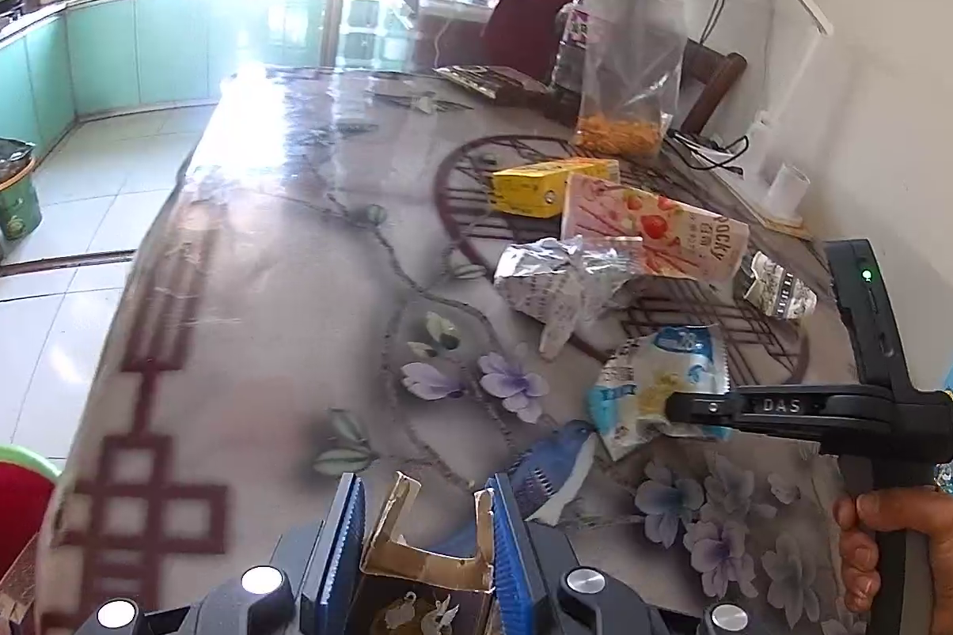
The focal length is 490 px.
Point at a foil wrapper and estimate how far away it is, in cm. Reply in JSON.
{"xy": [558, 281], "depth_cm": 29.2}
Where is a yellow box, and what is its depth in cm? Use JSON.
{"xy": [532, 189], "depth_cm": 37.8}
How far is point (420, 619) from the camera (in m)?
0.10
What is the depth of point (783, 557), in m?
0.24
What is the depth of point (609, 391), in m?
0.29
